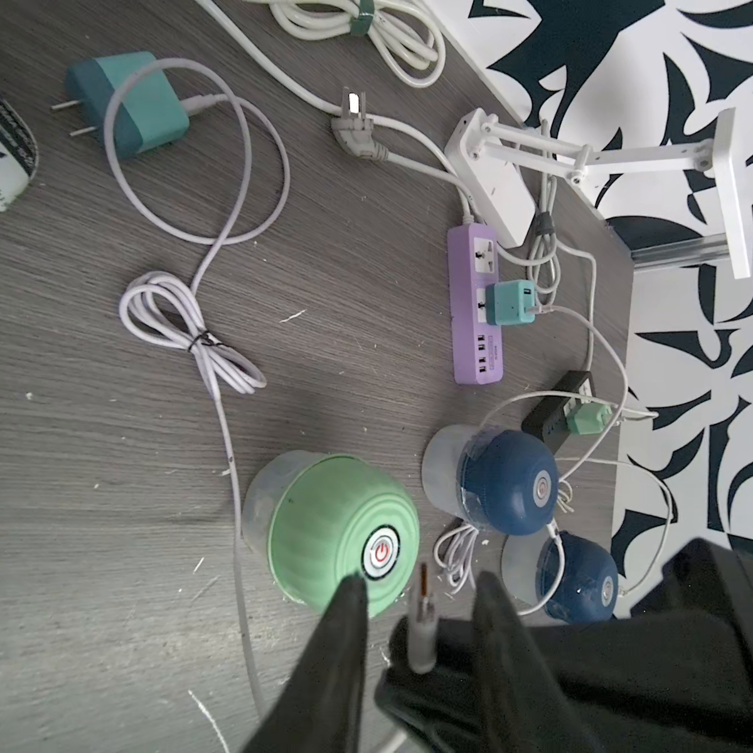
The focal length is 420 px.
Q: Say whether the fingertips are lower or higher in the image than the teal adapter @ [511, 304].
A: lower
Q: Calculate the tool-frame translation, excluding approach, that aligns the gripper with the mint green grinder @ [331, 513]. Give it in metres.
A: left: 0.043 m, then down: 0.083 m
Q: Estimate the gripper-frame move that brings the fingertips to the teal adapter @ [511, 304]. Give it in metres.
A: right: 0.100 m, then down: 0.053 m, then forward: 0.337 m
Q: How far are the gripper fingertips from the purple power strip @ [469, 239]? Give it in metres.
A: approximately 0.379 m
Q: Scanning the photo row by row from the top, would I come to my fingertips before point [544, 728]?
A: yes
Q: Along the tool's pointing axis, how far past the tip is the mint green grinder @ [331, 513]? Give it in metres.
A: approximately 0.106 m
